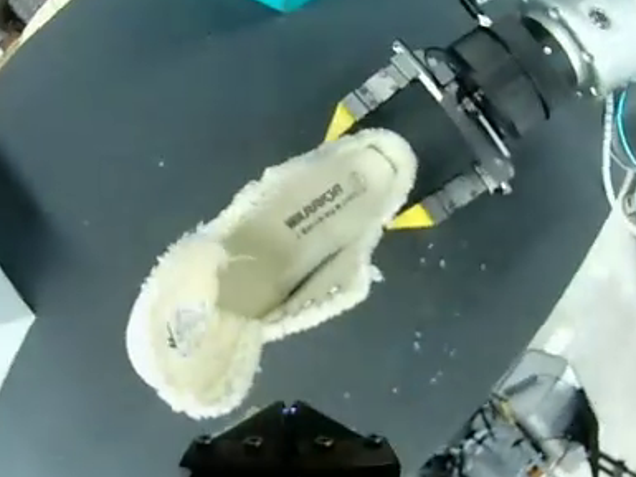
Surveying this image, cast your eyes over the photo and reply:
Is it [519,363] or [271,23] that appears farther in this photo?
[519,363]

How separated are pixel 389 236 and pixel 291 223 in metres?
0.086

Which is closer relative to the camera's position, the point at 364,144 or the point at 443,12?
the point at 364,144

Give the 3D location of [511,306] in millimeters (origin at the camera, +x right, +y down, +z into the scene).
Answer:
(192, 61, 303)

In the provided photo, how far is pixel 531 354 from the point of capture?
0.946 m

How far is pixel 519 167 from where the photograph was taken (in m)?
0.318

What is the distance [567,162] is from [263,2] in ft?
1.237

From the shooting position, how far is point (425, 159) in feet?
0.999

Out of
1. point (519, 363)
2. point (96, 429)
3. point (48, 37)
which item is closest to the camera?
point (96, 429)

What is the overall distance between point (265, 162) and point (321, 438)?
9.59 inches

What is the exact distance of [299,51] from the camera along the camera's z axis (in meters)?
0.303

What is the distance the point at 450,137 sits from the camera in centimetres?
31.0

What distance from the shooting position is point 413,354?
287 mm

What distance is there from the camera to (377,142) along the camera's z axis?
259 mm

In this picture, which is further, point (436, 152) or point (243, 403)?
point (436, 152)

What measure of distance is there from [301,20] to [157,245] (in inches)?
10.28

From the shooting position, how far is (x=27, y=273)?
25.4cm

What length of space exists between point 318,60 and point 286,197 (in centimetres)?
14.7

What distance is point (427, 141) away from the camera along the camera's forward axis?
12.08 inches

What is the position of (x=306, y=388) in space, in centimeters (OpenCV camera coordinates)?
(-0.8, 12.6, 27.5)

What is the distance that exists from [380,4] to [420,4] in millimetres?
51

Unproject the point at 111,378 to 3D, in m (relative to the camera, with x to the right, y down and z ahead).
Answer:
(-0.185, 0.122, 0.255)

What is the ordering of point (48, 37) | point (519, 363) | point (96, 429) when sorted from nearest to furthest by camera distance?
point (96, 429) → point (48, 37) → point (519, 363)
